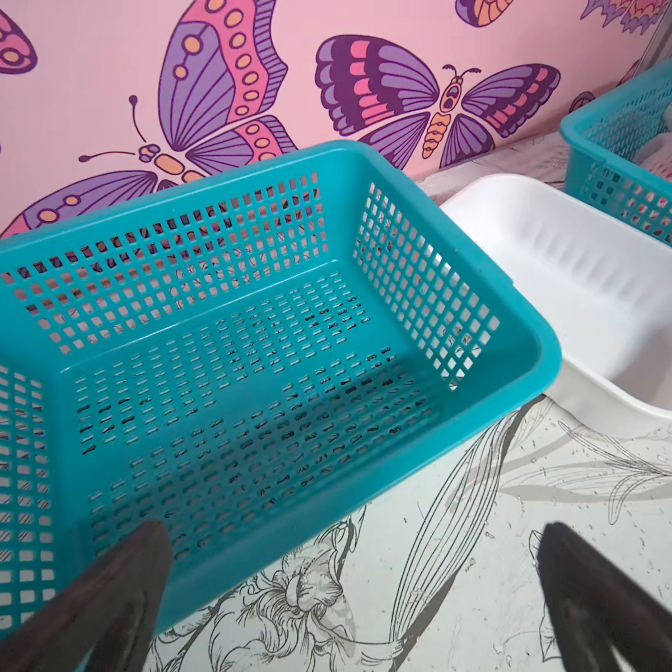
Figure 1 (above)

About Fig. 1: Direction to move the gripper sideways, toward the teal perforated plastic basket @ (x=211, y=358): left.
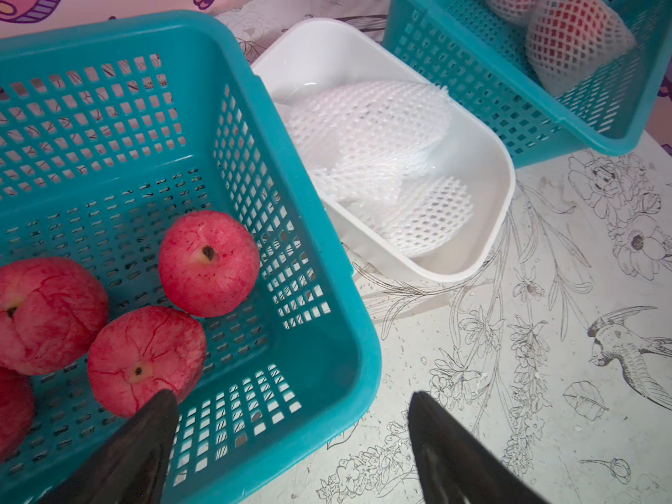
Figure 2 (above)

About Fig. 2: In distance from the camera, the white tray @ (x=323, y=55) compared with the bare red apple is farther.
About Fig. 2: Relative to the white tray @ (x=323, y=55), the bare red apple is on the left in the image.
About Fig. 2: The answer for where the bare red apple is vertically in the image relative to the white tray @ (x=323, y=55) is down.
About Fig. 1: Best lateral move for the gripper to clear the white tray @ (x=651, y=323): left.
